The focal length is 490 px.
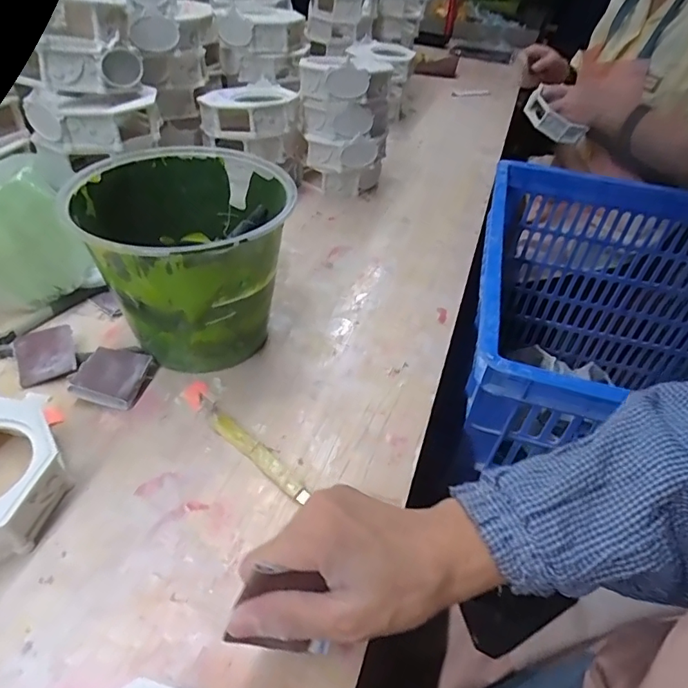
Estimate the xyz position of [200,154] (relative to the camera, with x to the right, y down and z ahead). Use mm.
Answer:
(-123, -163, 419)

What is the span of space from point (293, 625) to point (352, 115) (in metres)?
0.558

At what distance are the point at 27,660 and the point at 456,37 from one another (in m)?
1.684

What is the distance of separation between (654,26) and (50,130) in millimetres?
1072

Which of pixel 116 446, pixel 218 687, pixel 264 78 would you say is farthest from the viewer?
pixel 264 78

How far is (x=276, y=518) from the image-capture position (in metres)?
0.324

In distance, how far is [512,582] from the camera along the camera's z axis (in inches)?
9.81

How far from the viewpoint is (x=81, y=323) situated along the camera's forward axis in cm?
45.1

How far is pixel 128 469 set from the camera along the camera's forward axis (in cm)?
34.2

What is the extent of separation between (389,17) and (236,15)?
420 mm

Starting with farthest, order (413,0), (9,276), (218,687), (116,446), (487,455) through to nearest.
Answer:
(413,0) → (487,455) → (9,276) → (116,446) → (218,687)

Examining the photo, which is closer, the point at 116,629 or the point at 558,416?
the point at 116,629

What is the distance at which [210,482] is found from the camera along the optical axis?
33.9 centimetres

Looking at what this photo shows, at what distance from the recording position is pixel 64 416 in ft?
1.218

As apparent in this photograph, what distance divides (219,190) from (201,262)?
14.1 cm

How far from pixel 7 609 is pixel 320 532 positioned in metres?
0.191

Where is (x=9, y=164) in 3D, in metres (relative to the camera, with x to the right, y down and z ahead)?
(-0.279, -0.150, 0.407)

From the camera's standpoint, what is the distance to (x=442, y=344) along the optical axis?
459 millimetres

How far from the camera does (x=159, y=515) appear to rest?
31.9 cm

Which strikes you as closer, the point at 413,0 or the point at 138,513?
the point at 138,513

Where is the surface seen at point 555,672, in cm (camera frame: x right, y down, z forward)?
(15.0, 23.3, 34.5)

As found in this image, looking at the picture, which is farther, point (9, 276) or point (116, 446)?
point (9, 276)

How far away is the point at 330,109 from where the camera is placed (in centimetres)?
59.4
